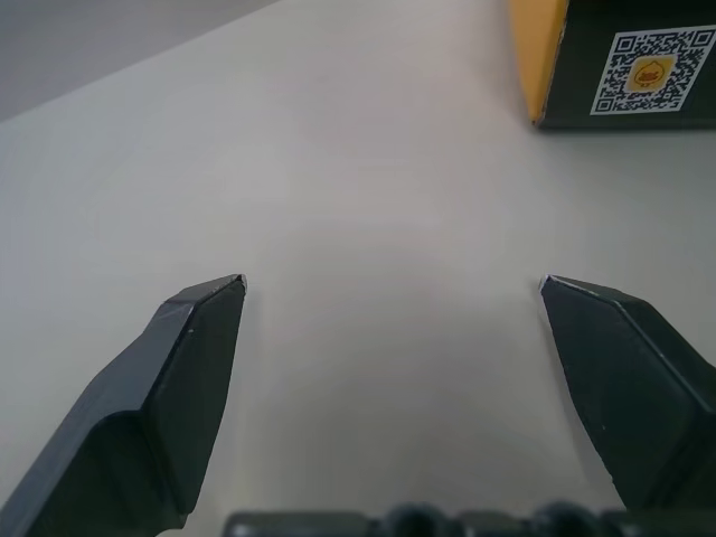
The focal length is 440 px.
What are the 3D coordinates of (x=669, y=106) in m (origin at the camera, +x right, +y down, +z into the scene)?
(0.083, -0.043, 0.116)

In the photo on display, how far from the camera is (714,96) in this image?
0.364ft

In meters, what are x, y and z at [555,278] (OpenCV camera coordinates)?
(0.042, 0.002, 0.093)

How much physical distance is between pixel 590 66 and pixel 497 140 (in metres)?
0.031

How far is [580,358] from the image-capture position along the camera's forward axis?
0.083 m

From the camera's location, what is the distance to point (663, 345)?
66 millimetres

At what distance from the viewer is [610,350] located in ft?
0.243

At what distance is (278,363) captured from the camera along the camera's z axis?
0.329 ft

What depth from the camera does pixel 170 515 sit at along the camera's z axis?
0.067m

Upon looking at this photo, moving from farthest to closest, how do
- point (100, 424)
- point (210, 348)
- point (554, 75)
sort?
point (554, 75) → point (210, 348) → point (100, 424)

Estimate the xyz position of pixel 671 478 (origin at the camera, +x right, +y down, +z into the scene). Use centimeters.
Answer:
(4.5, 3.0, 6.2)

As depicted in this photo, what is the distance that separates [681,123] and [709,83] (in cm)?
1.4

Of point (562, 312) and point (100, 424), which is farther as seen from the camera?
point (562, 312)

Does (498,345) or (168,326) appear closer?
(168,326)

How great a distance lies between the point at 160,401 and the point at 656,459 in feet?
0.236

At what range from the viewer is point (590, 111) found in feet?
0.396

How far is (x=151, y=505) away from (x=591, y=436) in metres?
0.074

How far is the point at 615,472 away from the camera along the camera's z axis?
2.86 inches

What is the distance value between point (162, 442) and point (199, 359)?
0.60 inches

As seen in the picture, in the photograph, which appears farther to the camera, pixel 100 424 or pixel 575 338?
pixel 575 338

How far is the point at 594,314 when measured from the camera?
0.079 metres

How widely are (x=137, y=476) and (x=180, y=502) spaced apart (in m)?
0.010

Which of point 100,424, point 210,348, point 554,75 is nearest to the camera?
point 100,424
